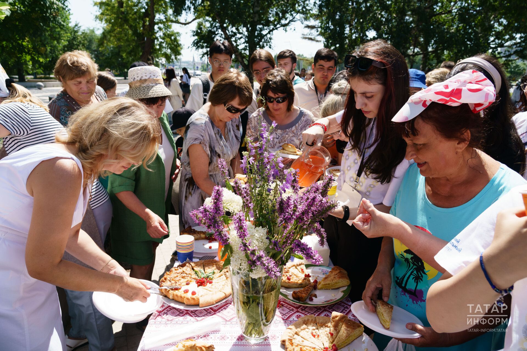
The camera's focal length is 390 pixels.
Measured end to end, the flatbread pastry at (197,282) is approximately 0.27 metres.
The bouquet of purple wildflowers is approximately 0.39 metres in width.
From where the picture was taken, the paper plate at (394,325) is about 1.26 metres away.
